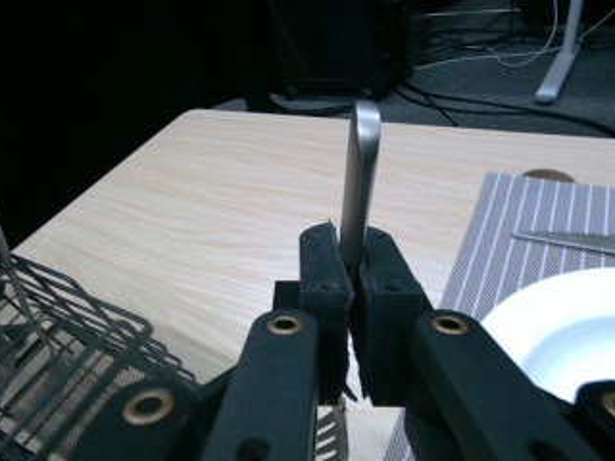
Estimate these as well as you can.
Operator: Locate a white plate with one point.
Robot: column 610, row 337
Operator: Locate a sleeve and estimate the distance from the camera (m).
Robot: I can't see the sleeve here.
